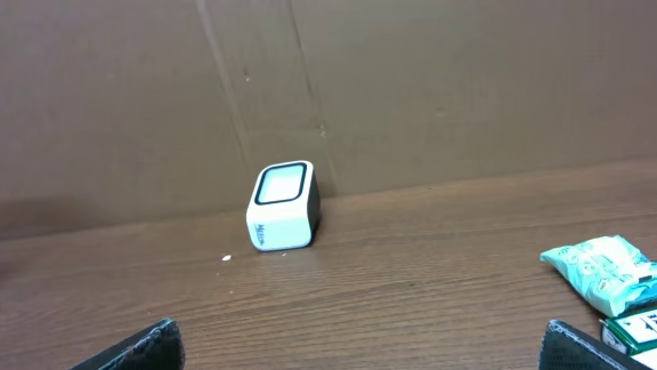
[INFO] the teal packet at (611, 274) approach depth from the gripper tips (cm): 17.7
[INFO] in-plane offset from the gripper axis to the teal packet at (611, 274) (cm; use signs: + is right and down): 20.4, 10.4
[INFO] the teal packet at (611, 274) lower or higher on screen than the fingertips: higher
